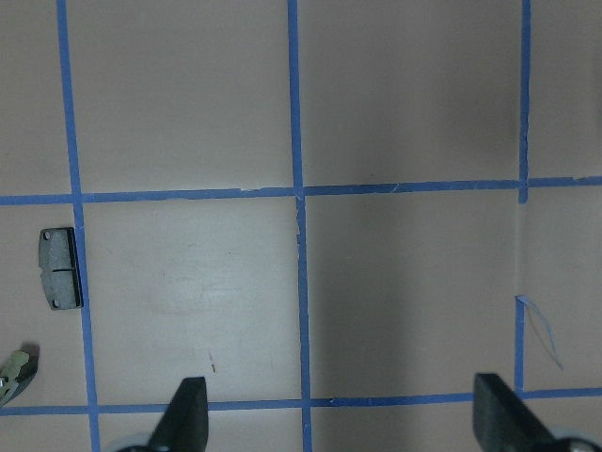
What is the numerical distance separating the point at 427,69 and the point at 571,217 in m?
0.23

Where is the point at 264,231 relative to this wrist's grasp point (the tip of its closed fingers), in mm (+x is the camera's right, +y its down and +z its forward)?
(-55, -54, 317)

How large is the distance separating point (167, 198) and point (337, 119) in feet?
0.66

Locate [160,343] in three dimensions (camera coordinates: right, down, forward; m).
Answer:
(-0.160, 0.129, 0.489)

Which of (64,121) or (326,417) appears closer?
(64,121)

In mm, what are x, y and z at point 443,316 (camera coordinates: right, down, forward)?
(157, 100, 488)

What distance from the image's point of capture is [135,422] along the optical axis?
0.50 m

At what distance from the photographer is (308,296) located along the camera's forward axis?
19.09 inches

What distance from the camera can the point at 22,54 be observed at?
0.46 meters

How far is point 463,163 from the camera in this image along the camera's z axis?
47.2 cm

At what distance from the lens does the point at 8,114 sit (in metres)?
0.46

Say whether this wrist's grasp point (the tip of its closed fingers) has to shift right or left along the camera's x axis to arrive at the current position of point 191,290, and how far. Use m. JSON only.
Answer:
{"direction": "left", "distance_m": 0.137}

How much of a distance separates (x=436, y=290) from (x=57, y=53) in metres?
0.48

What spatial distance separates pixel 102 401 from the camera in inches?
19.50

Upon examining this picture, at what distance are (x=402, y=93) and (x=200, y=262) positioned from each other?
283 millimetres

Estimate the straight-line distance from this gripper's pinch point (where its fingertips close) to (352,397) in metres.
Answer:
0.36

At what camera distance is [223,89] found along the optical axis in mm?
462

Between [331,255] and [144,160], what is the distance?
0.23 metres

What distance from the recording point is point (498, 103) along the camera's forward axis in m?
0.47

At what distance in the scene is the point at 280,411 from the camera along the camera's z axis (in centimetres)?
49.7

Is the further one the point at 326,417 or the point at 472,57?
the point at 326,417

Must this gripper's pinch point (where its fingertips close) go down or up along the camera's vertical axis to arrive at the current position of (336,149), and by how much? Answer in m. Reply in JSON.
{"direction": "up", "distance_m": 0.142}

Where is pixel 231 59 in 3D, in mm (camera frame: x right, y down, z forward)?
(-75, -177, 459)

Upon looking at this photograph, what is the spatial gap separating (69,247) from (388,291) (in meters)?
0.35
